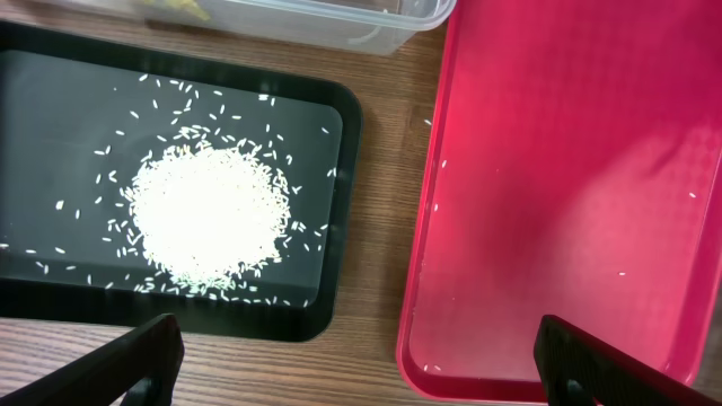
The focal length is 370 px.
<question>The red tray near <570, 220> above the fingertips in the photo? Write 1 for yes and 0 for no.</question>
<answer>1</answer>
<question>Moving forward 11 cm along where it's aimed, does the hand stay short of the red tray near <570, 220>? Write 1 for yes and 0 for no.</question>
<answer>1</answer>
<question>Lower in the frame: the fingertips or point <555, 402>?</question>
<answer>Point <555, 402></answer>
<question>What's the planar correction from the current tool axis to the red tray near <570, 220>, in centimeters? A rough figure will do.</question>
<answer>Right 19 cm; down 8 cm</answer>
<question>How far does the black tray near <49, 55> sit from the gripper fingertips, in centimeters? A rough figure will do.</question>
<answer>30 cm</answer>
